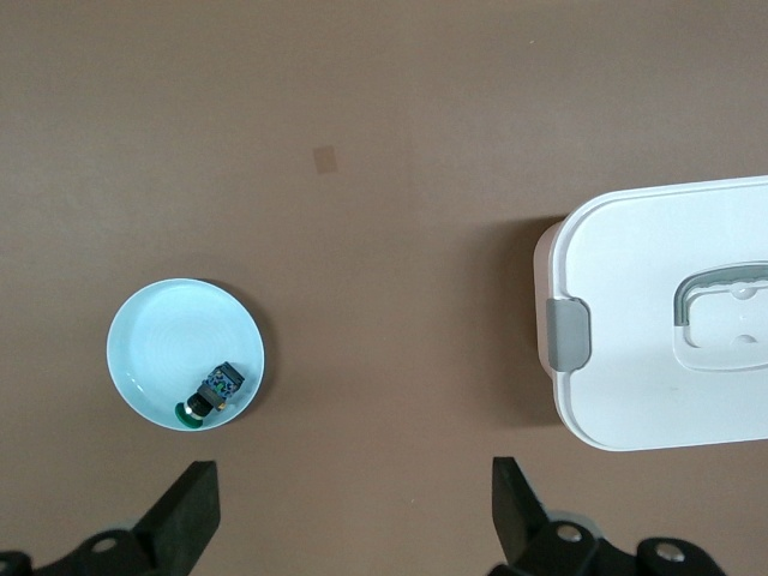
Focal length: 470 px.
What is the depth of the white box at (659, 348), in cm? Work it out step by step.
Physical size ≈ 23.2 cm
Endpoints: (647, 189), (667, 447)
Size in the image = √((667 - 647)² + (447 - 189)²) = 259 px
Depth = focal length · physical size / size in the image = 470 · 23.2 / 259 = 42.1 cm
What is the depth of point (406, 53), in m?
0.519
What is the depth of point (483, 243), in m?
0.548
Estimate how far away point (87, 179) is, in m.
0.535
